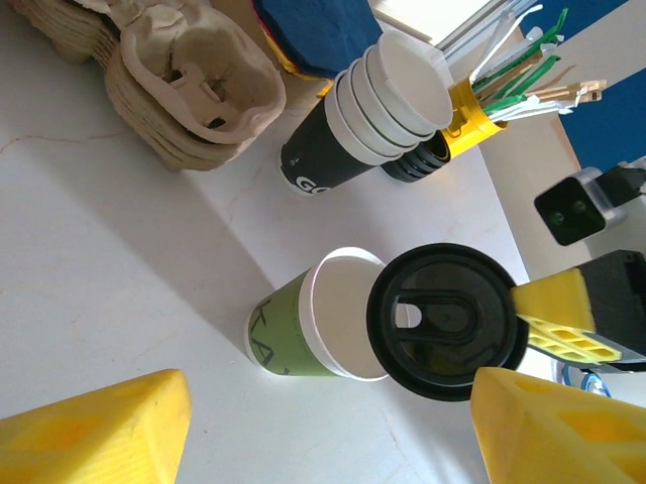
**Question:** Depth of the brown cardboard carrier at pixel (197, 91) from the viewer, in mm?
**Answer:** 315 millimeters.

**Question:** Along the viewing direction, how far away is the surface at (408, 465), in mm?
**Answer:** 381 millimeters.

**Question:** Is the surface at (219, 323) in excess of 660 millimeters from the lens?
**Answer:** No.

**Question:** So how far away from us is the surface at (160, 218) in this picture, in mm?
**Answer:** 308 millimeters.

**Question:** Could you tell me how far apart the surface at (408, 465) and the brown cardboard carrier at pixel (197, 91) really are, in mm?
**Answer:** 389 millimeters.

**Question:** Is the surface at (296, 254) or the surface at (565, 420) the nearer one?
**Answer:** The surface at (565, 420).

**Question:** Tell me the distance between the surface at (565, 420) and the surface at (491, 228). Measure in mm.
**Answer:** 645 millimeters.

